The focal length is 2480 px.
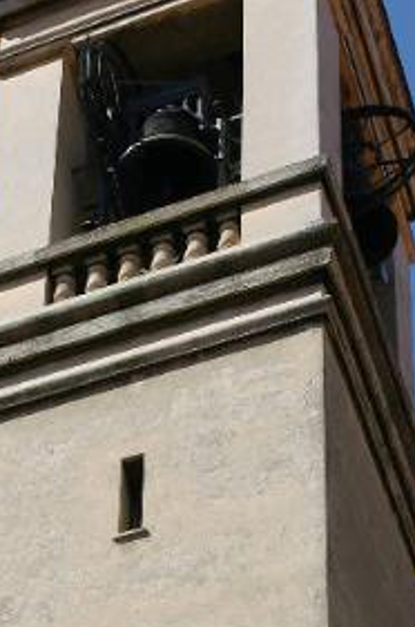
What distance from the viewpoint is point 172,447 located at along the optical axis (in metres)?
16.2

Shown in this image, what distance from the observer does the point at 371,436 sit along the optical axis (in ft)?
56.4

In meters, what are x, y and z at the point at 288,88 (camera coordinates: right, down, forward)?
(0.61, -1.68, 18.52)

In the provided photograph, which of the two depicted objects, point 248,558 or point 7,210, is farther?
point 7,210

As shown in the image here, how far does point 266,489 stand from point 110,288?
2.50m

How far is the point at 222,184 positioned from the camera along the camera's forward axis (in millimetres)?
18659

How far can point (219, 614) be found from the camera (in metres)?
15.0

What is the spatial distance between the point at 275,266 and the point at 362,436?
1.31 metres

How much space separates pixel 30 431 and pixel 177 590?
7.20 ft

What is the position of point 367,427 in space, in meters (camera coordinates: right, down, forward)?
(1.10, 0.79, 17.14)

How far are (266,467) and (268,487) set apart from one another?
0.18 meters

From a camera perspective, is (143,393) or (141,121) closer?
(143,393)

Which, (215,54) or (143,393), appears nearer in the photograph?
(143,393)

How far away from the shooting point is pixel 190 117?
19205 millimetres

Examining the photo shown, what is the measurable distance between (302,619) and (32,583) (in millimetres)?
2121

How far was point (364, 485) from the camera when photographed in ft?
54.8

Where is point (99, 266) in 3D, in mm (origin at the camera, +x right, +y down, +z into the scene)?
(-780, -337, 17892)

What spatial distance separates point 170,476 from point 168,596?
1.03 meters

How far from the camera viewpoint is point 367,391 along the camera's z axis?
17.3m

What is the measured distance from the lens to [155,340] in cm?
1703

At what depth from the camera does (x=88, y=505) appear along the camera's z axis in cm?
1624
